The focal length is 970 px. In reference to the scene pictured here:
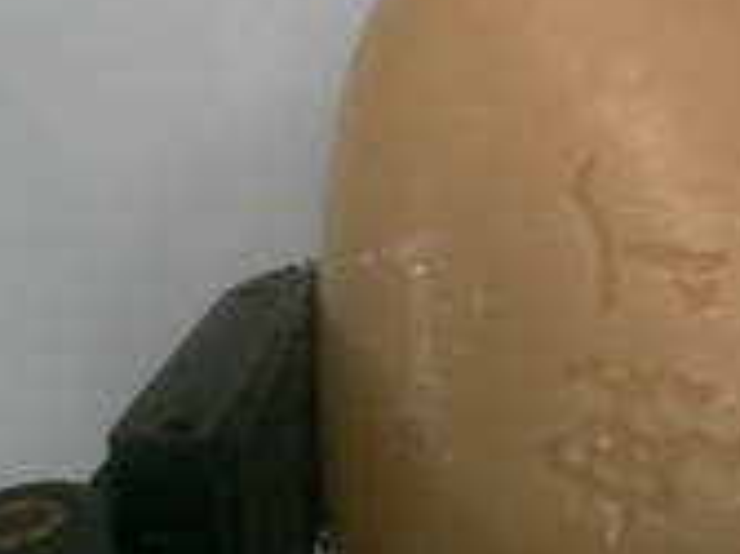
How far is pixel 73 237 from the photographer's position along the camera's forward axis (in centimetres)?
12.1

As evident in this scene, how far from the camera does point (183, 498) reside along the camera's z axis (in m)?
0.069

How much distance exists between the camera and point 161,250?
119 mm

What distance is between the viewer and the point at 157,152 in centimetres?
12.1

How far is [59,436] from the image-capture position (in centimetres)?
11.9

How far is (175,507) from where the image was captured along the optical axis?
6.9 cm

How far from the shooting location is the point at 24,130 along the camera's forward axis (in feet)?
0.406

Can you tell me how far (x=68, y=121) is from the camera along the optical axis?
12.3 centimetres

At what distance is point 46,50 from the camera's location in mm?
125

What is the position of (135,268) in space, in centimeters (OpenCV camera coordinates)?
(-2.7, -0.1, 11.9)
